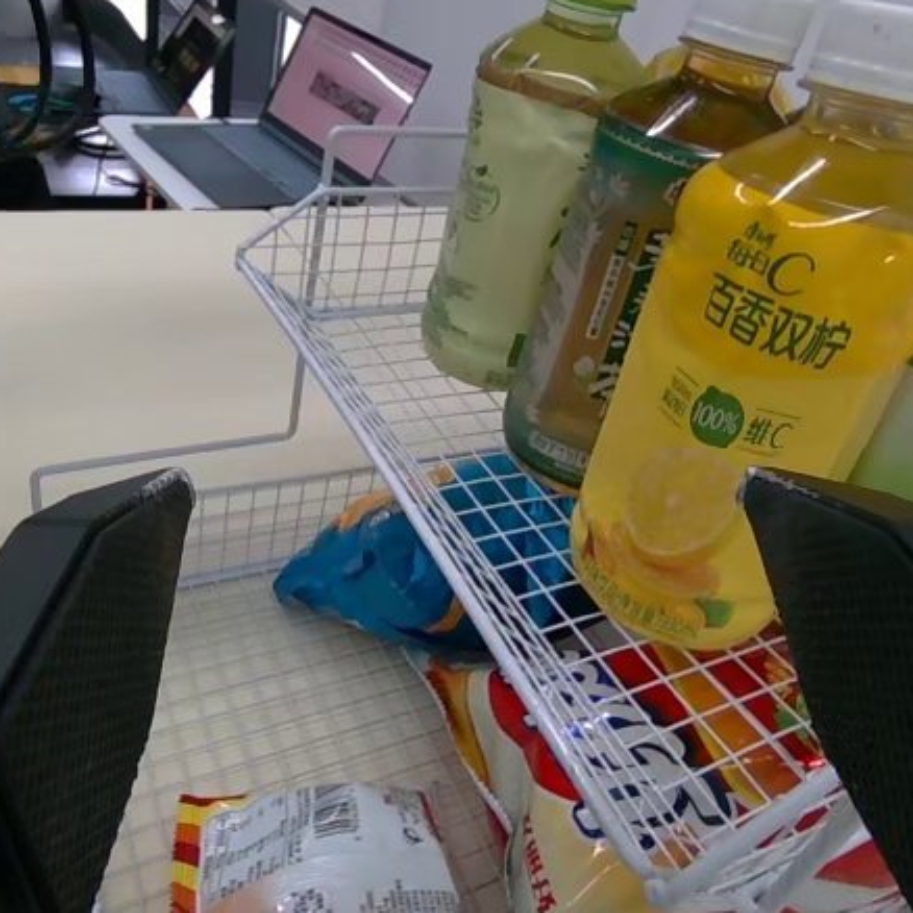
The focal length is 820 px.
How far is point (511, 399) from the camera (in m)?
0.275
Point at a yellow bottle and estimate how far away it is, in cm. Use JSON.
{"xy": [816, 257], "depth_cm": 16.3}
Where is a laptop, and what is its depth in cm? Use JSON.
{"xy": [344, 80], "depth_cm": 123.9}
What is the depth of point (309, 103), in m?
1.277
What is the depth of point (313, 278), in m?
0.337
